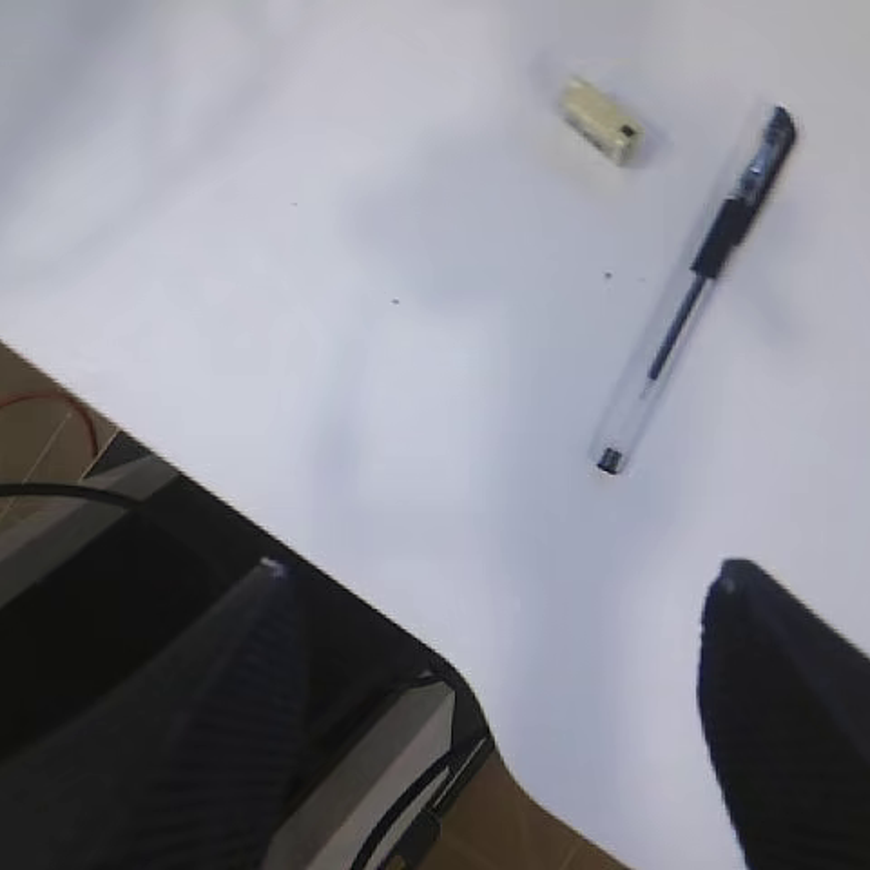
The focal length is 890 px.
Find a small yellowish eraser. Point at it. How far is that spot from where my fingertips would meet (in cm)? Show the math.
Where the fingertips would meet: pixel (494, 586), depth ≈ 12.1 cm
Small yellowish eraser: pixel (591, 113), depth ≈ 32.4 cm
Forward = object depth − fingertip depth = 32.4 − 12.1 = 20.3 cm
Right of the fingertips ≈ 3.3 cm
Down from the fingertips ≈ -13.0 cm
Total distance = √(forward² + right² + down²) = √(20.3² + 3.3² + (-13.0)²) = 24.3 cm
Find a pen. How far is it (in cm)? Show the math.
Pixel: (740, 209)
Opposite edges: (600, 469), (789, 116)
Size in pixels = √((789 − 600)² + (469 − 116)²) = 400 px
True size ≈ 14.9 cm
Distance = focal length × true size / size in pixels = 890 × 14.9 / 400 = 33.2 cm
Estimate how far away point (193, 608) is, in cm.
67.3
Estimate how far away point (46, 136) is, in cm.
36.5
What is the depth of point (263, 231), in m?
0.36
